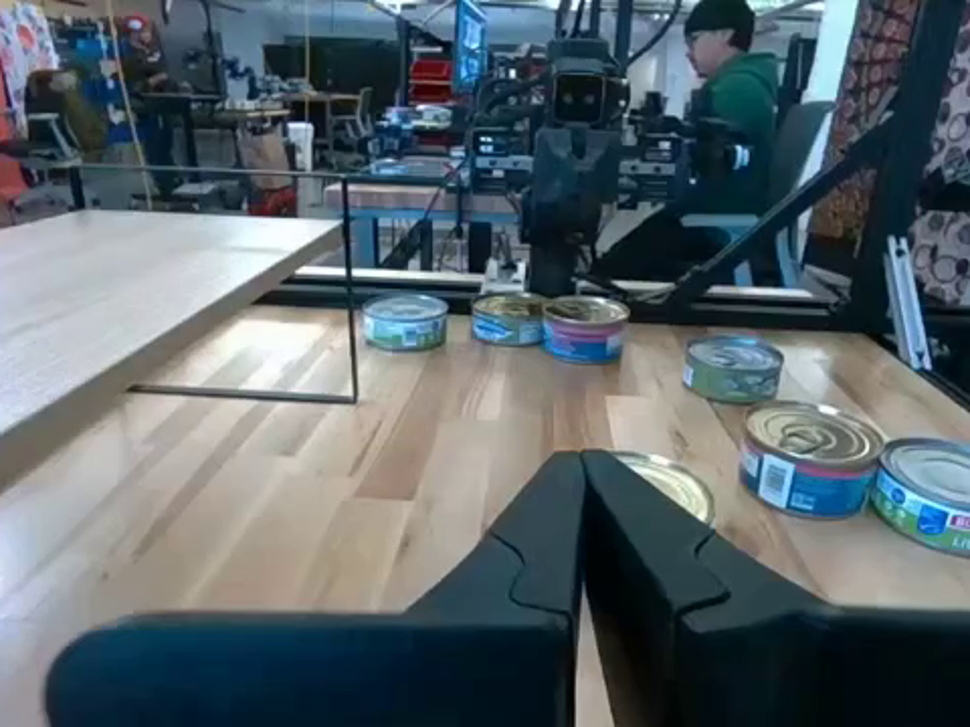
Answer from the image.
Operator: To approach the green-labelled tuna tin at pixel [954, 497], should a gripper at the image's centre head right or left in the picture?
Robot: right
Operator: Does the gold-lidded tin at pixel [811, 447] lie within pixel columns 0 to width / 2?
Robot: no
